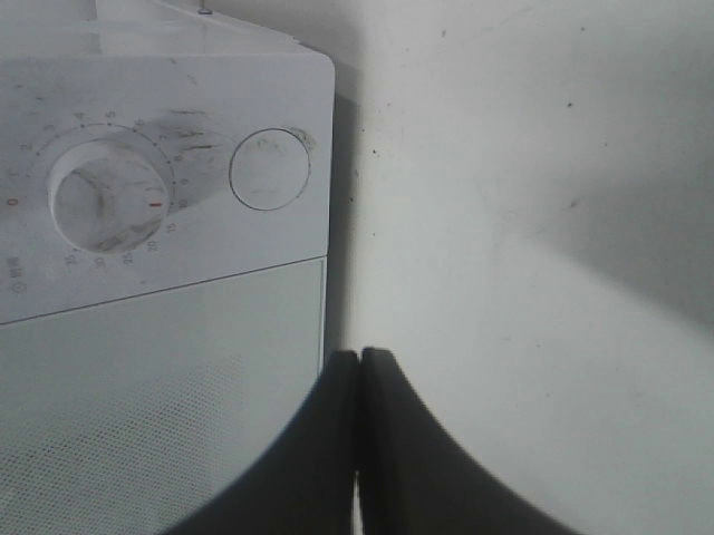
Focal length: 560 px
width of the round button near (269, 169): 3 cm
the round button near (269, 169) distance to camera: 23 cm
